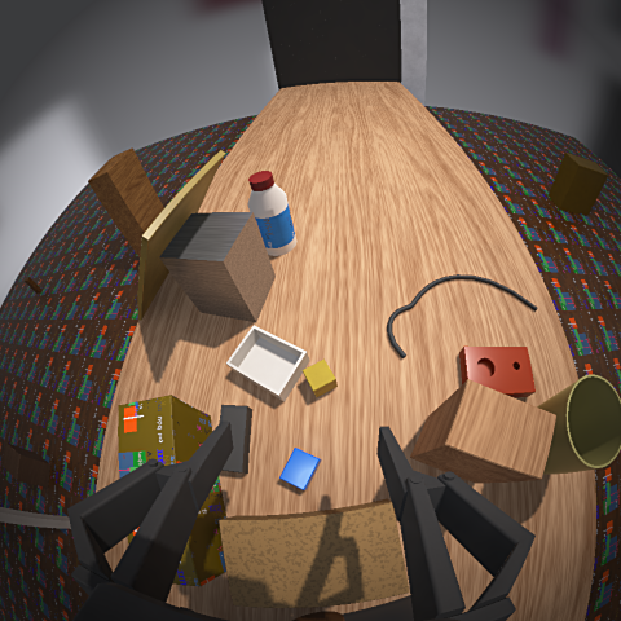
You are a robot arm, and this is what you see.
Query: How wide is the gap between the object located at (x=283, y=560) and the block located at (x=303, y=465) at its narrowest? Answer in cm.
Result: 2.2 cm.
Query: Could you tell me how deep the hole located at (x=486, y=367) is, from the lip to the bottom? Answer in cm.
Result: 0.9 cm.
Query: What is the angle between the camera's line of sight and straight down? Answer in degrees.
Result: 34°.
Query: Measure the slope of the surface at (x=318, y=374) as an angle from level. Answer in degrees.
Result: 0°.
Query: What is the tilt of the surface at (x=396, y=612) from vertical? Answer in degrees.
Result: 0°.
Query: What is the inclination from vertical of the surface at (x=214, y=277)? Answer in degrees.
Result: 0°.
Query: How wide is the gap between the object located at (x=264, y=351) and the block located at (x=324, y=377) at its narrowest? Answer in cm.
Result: 0.6 cm.
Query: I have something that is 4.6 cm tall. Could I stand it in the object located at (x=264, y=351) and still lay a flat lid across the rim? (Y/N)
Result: N.
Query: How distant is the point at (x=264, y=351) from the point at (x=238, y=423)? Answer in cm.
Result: 8.8 cm.
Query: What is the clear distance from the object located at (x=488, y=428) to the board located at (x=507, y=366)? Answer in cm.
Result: 3.1 cm.
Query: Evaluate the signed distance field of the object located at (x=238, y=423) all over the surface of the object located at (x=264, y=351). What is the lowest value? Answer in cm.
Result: 2.4 cm.
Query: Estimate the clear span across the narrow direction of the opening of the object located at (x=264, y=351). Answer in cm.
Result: 4.6 cm.
